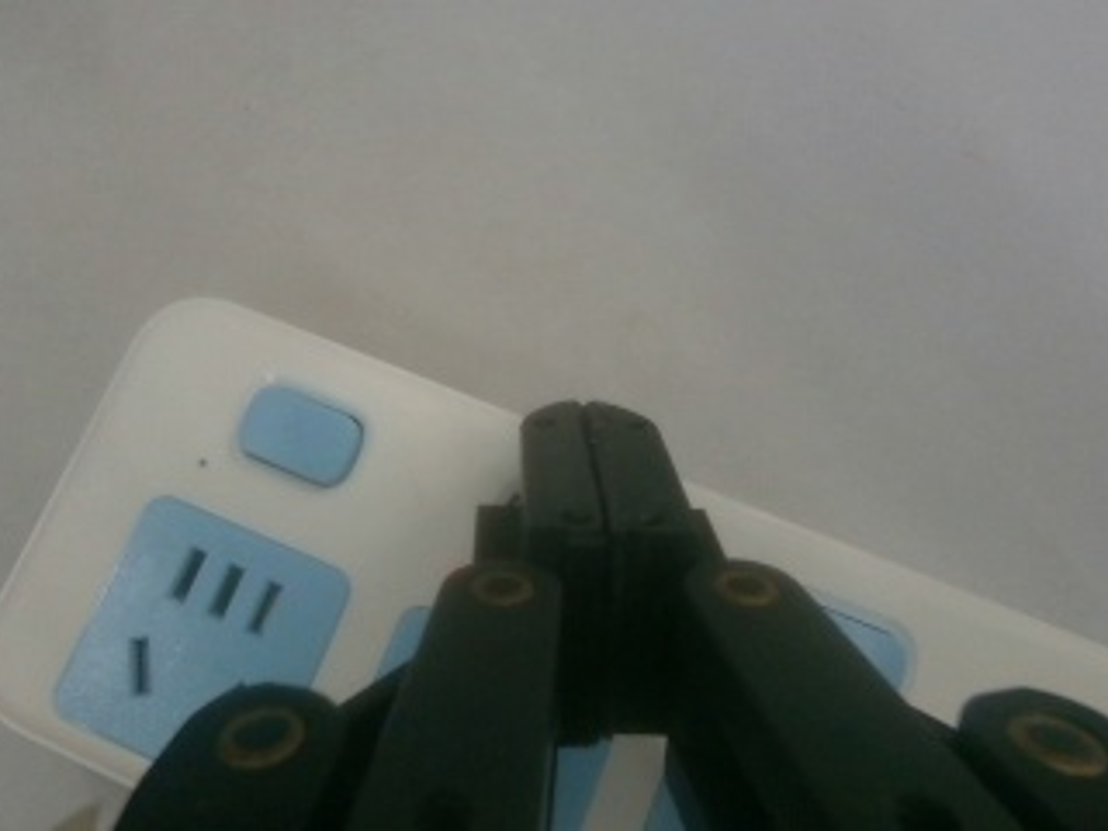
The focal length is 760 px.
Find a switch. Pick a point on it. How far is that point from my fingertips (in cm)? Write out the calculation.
Where the fingertips would meet: pixel (574, 459), depth: about 11.2 cm
Switch: pixel (299, 434), depth: about 11.4 cm
Ahead = object depth - fingertip depth = 11.4 - 11.2 = 0.2 cm
Right of the fingertips: about -4.1 cm
Down from the fingertips: about -0.4 cm
Total distance = sqrt(ahead^2 + right^2 + down^2) = sqrt(0.2^2 + (-4.1)^2 + (-0.4)^2) = 4.1 cm
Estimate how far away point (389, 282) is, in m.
0.151
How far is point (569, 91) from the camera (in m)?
0.159
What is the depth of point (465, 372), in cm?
14.7
